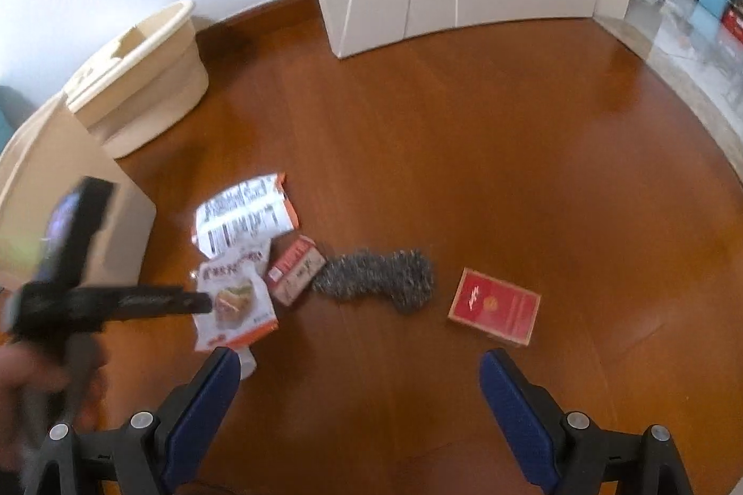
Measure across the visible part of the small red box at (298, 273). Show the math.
Physical size: about 4.2 cm
Opposite edges: (278, 257), (310, 283)
Size in the image = sqrt((310 - 278)^2 + (283 - 257)^2) = 41 px
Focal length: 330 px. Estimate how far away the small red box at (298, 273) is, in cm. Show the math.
Distance = focal length * physical size / size in the image = 330 * 4.2 / 41 = 33.8 cm
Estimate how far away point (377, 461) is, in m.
0.26
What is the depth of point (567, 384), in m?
0.26
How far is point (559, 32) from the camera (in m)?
0.51
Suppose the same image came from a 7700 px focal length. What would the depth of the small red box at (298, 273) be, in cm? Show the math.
Distance = focal length * physical size / size in the image = 7700 * 4.2 / 41 = 788.8 cm
